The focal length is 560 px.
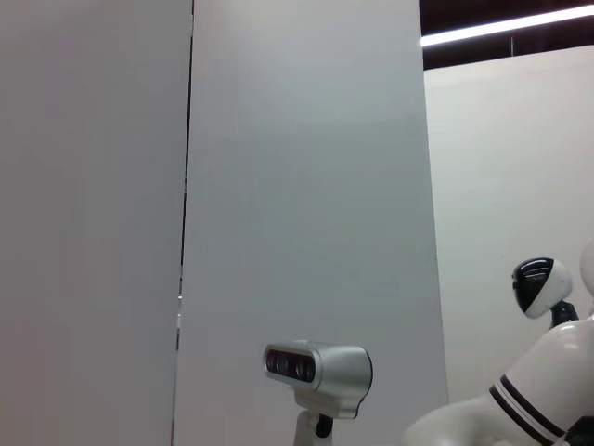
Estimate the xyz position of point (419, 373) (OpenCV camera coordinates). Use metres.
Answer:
(0.172, 0.200, 0.763)

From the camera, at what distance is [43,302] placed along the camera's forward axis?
0.63m

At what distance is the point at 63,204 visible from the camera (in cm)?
67.5

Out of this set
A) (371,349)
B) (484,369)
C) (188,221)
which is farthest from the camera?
(484,369)

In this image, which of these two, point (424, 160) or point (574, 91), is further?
point (574, 91)

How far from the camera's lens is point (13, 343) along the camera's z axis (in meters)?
0.59

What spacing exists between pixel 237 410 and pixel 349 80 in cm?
52.9

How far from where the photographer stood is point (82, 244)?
2.285 ft

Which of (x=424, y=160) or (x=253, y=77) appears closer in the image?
(x=424, y=160)

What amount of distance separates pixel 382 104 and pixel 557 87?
206.1 cm

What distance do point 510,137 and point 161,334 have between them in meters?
2.11

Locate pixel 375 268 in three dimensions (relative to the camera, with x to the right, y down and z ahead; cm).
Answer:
(12.2, 6.3, 81.4)

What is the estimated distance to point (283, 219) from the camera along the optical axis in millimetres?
871

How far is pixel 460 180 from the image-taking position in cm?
252.4

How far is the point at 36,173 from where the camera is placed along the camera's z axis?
64.1 centimetres

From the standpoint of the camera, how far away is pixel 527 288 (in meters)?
1.94

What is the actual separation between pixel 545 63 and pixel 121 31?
2.37 metres

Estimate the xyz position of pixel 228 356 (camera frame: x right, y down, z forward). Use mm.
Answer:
(-92, 195, 843)

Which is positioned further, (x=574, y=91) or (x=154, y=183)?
(x=574, y=91)

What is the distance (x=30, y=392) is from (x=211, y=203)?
0.41 m

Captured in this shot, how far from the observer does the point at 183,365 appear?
86.0 cm

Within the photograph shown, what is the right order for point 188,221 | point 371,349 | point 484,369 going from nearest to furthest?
point 371,349 < point 188,221 < point 484,369

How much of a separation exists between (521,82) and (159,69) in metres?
2.17
